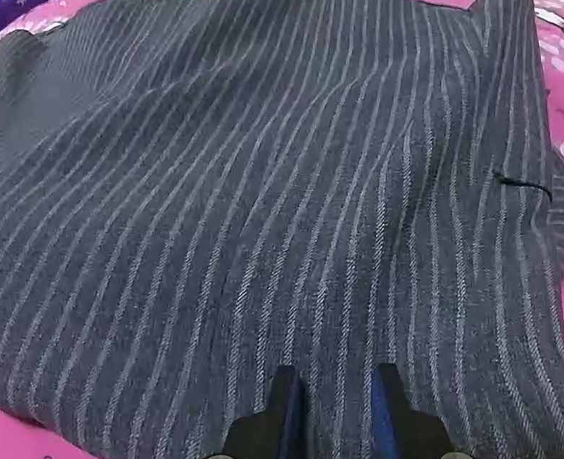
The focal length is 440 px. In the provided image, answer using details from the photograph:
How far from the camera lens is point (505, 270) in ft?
0.414

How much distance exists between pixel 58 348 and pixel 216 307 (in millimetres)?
51

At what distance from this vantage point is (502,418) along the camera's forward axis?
95mm

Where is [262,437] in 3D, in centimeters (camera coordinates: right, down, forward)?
(-0.5, 4.3, 8.5)

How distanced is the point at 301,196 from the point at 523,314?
0.080m

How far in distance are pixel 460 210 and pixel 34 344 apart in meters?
0.146

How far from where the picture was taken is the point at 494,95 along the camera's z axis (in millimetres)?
179

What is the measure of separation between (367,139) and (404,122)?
0.060 ft

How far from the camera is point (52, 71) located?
0.962 ft

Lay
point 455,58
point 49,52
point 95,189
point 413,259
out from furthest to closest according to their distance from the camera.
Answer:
point 49,52 > point 455,58 > point 95,189 > point 413,259

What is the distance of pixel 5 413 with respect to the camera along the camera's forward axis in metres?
0.119

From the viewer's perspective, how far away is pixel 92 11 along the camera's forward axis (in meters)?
0.321

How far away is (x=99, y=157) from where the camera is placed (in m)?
0.175

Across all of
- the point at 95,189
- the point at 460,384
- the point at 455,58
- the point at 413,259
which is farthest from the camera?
the point at 455,58

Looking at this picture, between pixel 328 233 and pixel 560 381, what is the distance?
0.264ft

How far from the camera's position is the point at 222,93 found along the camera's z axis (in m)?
0.201

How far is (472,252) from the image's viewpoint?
0.132 metres

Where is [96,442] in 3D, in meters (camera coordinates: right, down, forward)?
(-0.054, 0.058, 0.108)

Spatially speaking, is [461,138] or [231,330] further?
[461,138]

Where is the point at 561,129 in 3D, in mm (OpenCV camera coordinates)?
(163, -63, 220)

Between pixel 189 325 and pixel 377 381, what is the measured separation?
5.4cm

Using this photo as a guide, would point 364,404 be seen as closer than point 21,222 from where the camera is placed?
Yes
